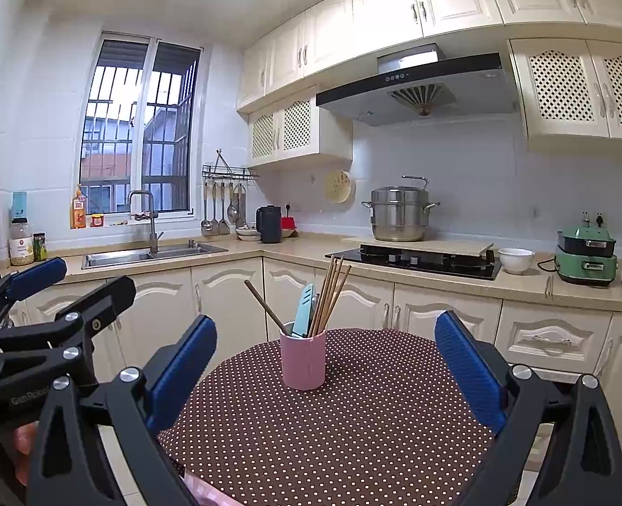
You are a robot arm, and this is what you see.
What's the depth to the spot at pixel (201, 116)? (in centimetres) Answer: 165.4 centimetres
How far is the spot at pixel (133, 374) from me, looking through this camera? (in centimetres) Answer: 6.9 centimetres
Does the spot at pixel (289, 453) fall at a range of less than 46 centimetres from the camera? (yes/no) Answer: Yes
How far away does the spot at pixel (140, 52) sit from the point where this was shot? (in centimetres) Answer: 127.5 centimetres
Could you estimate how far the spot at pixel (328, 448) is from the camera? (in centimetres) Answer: 32.2 centimetres
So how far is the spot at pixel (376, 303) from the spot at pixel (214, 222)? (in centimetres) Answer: 127.8 centimetres
